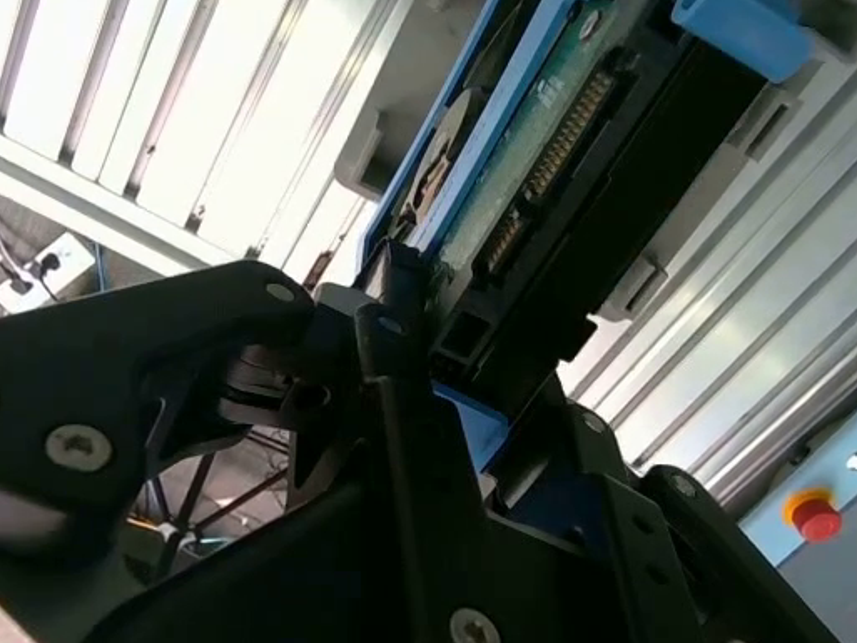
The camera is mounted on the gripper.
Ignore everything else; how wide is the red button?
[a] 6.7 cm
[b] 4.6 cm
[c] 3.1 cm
[c] 3.1 cm
